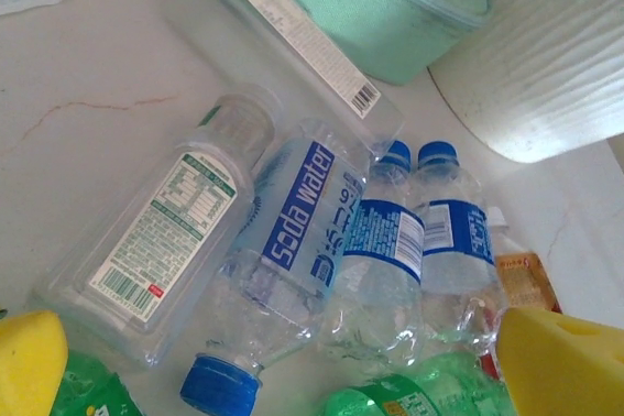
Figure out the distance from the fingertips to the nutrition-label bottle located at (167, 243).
The nutrition-label bottle located at (167, 243) is 93mm away.
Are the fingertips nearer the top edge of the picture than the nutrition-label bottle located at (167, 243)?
No.
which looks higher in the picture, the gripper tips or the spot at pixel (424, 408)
In the picture, the gripper tips appear higher than the spot at pixel (424, 408).
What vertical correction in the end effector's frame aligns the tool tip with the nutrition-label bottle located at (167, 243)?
The gripper should go 30mm down.
